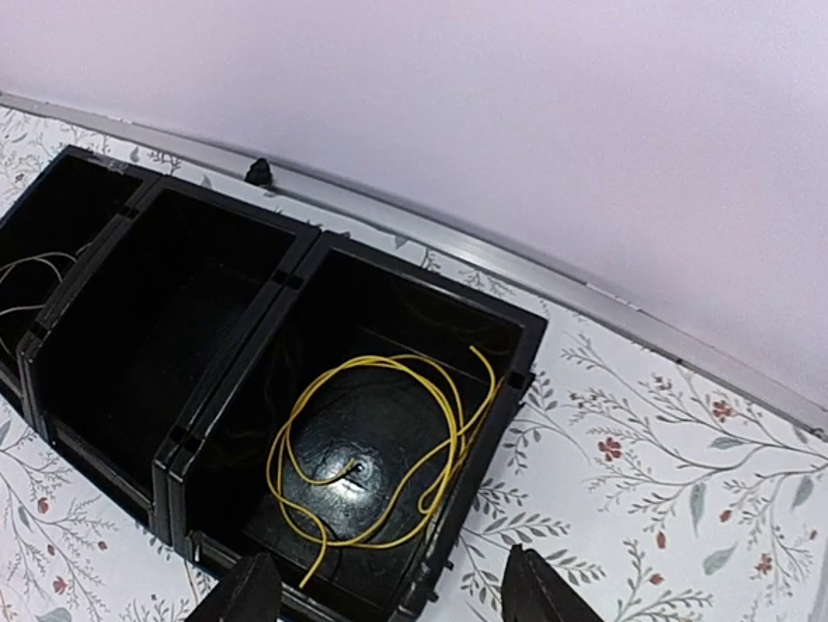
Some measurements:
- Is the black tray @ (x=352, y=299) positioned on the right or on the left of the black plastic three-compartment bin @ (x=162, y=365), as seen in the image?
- right
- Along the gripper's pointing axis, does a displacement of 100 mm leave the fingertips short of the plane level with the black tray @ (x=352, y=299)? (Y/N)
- Y
